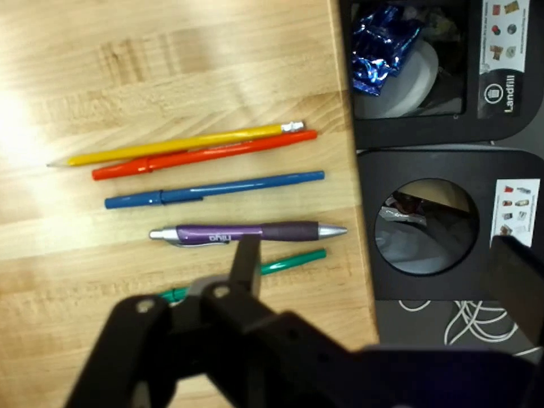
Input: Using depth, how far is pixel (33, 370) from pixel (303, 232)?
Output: about 24.4 centimeters
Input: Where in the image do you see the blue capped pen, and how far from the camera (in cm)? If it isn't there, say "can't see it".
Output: (220, 187), 28.7 centimeters
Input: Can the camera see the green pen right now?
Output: yes
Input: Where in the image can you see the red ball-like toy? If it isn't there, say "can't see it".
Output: can't see it
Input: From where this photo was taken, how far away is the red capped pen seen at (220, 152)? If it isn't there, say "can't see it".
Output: about 28.1 centimeters
